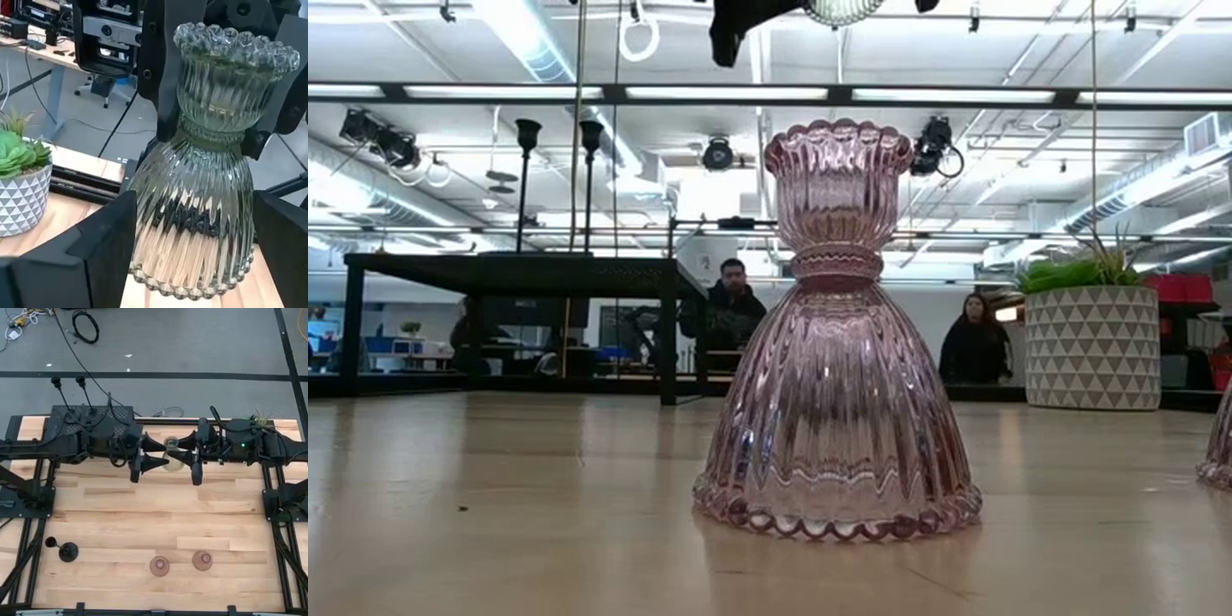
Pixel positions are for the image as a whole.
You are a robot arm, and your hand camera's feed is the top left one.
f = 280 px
side shift to align with the plant @ column 5, row 178: 26 centimetres to the left
fingertips to the plant @ column 5, row 178 along approach axis: 27 centimetres
